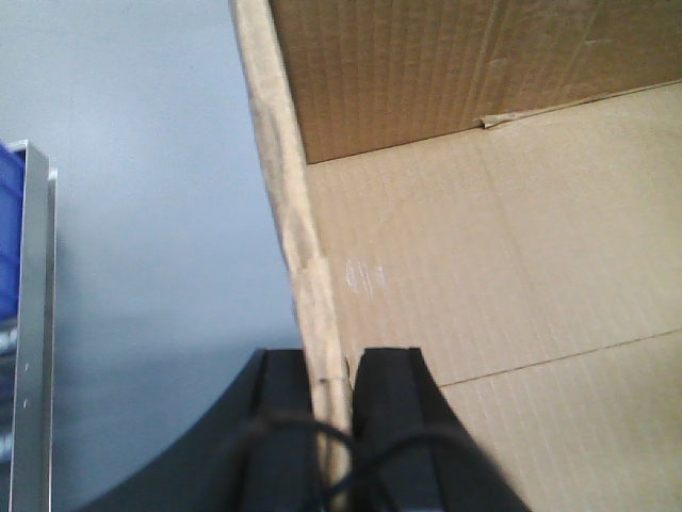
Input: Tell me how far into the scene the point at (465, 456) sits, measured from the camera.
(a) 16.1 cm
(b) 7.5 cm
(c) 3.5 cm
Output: b
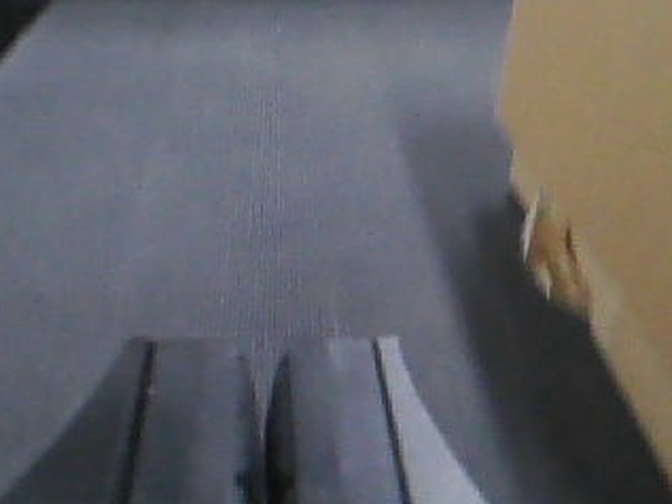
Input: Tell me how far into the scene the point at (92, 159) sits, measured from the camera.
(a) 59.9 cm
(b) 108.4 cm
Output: a
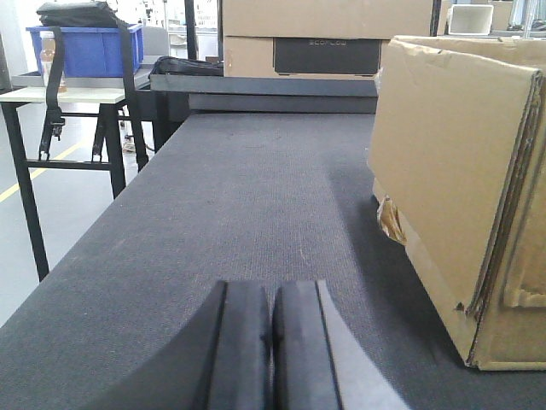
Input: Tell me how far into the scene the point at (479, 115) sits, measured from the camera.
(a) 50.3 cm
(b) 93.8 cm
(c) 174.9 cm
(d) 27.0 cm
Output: d
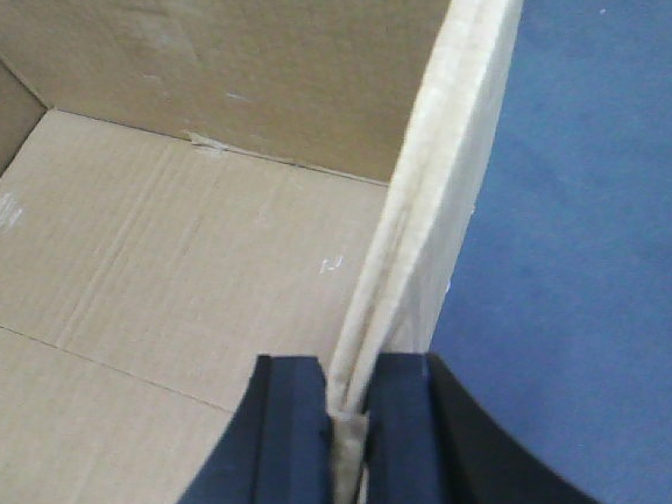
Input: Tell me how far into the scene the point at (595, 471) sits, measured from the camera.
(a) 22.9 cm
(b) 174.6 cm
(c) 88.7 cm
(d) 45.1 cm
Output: d
